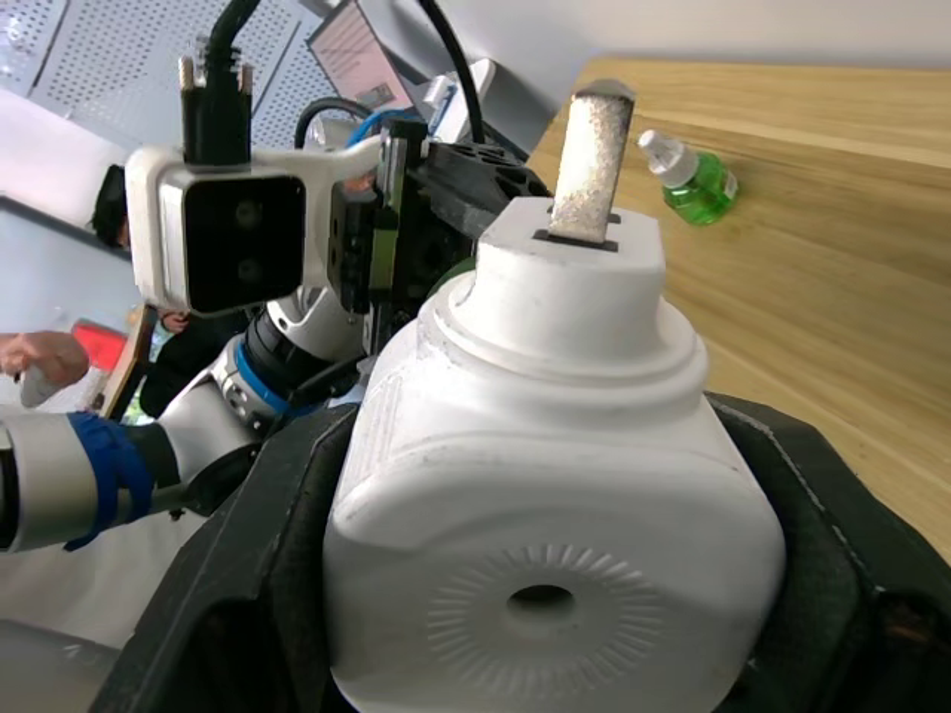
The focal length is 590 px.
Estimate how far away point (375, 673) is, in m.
0.074
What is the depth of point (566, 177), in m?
0.070
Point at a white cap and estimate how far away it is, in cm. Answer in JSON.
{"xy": [667, 155], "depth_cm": 38.2}
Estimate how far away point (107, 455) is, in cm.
28.0
